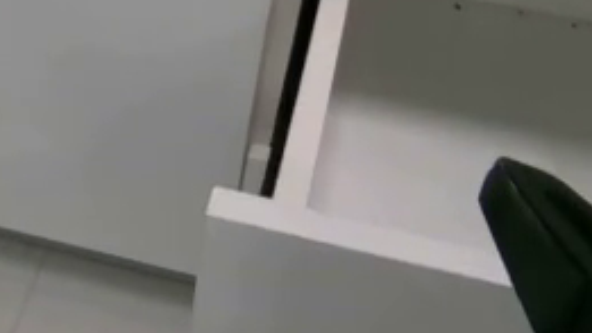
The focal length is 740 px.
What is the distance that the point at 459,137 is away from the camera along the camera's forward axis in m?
0.620

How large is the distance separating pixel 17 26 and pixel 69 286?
1.354 ft

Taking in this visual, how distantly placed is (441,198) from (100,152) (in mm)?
294

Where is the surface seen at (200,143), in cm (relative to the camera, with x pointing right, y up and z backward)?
(-8.3, 1.9, -62.6)

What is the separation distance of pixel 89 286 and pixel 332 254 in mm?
613

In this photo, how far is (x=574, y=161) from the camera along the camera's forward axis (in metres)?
0.619

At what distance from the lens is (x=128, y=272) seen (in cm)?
90.2

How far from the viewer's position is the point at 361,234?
1.109ft

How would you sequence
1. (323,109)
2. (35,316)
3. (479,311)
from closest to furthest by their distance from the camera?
(479,311), (323,109), (35,316)

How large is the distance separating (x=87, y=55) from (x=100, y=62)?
0.039 ft

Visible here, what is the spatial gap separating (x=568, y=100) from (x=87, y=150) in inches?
16.01

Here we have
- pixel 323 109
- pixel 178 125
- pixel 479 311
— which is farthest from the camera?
pixel 178 125

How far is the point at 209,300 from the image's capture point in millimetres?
381

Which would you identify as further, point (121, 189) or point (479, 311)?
point (121, 189)

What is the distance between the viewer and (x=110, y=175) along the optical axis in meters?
0.678

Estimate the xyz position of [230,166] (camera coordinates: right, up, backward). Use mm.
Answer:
(-59, 0, -639)

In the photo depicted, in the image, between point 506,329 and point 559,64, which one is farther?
point 559,64

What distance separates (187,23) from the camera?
0.532 m

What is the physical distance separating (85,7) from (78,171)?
0.198m

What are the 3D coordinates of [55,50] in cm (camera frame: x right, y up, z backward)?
(-19.0, 9.2, -56.9)

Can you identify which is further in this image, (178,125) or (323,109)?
(178,125)

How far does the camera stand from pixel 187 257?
2.508 feet

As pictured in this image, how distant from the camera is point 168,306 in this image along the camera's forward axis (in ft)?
2.884
